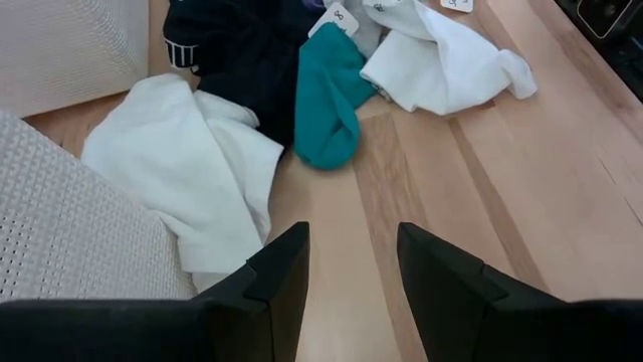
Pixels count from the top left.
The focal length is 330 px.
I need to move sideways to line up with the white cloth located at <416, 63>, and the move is 0.075 metres to the right.
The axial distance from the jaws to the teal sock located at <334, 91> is 0.214 metres.
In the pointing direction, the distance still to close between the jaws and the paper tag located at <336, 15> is 0.273 metres.
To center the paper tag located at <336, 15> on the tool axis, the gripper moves 0.001 metres to the right and 0.104 metres up.
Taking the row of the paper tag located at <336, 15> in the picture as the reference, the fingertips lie below it.
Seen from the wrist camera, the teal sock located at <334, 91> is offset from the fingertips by 0.002 metres to the left.
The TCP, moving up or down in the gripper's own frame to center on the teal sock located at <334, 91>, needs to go 0.033 metres up.
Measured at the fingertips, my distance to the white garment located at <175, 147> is 0.201 metres.
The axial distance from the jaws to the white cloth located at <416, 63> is 0.228 metres.
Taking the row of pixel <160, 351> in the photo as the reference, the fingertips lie above it.
